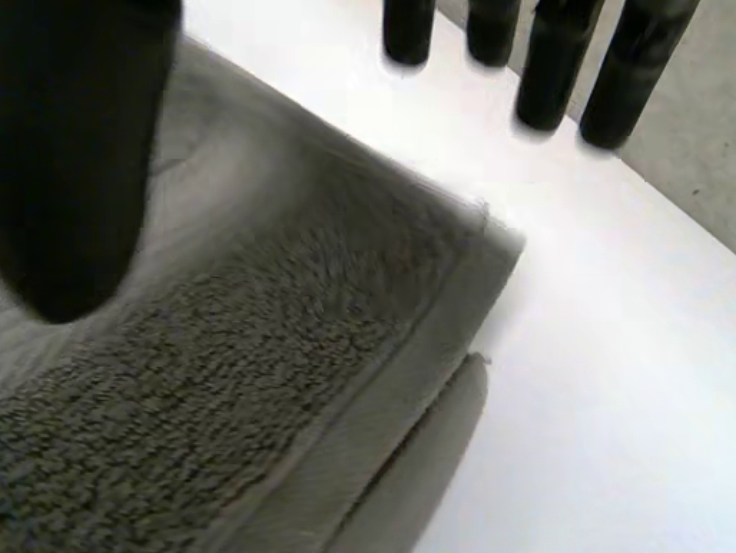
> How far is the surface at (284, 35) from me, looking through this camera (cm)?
33.4 centimetres.
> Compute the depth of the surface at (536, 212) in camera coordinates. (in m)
Roughly 0.317 metres.
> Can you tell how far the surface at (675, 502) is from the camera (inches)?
The surface at (675, 502) sits about 8.4 inches away.
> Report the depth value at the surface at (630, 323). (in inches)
It's roughly 11.1 inches from the lens.
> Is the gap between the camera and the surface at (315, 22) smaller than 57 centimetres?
Yes.
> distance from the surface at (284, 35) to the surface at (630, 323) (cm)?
Roughly 25.5 centimetres in a straight line.
